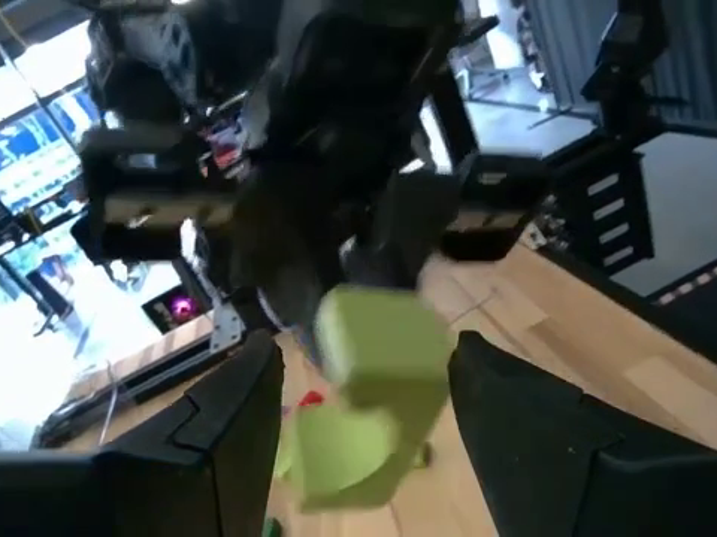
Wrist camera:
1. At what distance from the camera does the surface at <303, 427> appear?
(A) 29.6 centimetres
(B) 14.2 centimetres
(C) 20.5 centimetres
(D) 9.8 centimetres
B
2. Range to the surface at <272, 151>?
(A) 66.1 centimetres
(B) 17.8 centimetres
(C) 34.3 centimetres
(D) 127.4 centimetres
B
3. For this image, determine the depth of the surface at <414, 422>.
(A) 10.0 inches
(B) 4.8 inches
B
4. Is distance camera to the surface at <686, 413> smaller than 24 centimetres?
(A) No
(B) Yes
A
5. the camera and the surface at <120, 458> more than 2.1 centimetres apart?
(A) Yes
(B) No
A
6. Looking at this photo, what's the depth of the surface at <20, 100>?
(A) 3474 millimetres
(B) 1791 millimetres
A
